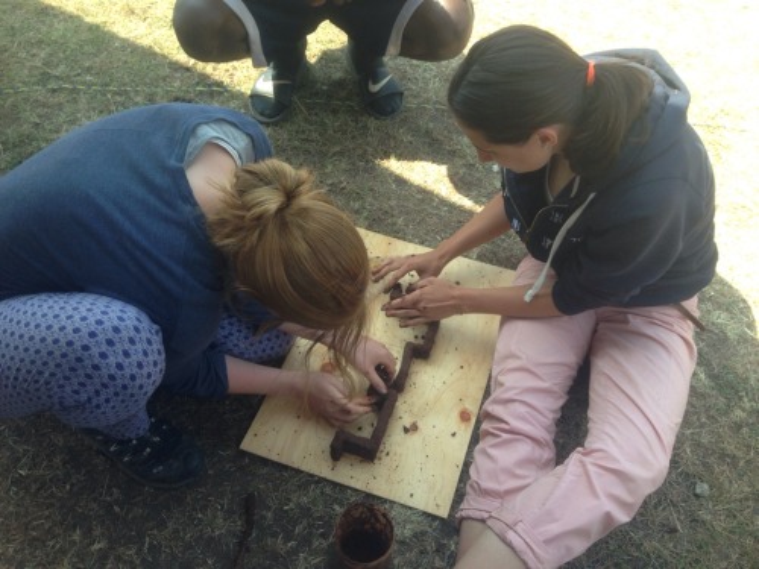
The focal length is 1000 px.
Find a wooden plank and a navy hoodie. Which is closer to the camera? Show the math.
Wooden plank: pixel (418, 410), depth ≈ 213.0 cm
Navy hoodie: pixel (629, 211), depth ≈ 179.5 cm
Compare the depths: 179.5 < 213.0
Closer: navy hoodie
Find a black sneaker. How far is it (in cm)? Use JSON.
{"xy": [154, 455], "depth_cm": 198.6}
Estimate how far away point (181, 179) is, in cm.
168.7
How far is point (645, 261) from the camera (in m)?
1.842
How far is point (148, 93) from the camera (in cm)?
282.4
